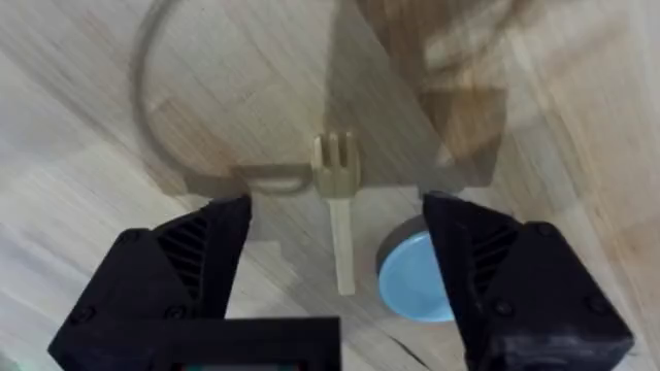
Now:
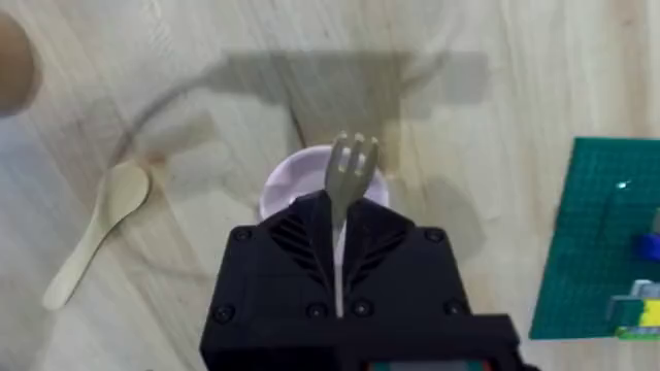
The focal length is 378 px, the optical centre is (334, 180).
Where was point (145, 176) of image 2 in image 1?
out of view
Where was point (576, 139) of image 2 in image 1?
out of view
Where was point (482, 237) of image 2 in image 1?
out of view
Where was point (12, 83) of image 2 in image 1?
out of view
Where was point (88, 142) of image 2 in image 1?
out of view
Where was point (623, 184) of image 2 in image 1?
out of view
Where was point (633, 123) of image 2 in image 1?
out of view
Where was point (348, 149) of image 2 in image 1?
moved
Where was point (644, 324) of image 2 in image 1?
out of view
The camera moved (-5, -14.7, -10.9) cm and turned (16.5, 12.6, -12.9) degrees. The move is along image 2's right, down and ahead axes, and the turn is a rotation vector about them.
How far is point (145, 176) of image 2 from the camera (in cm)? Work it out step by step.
Same point in image 1: out of view, so can't triangulate
Estimated depth: about 22.3 cm
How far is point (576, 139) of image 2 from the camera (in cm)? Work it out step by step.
Same point in image 1: out of view, so can't triangulate
Estimated depth: about 25.2 cm
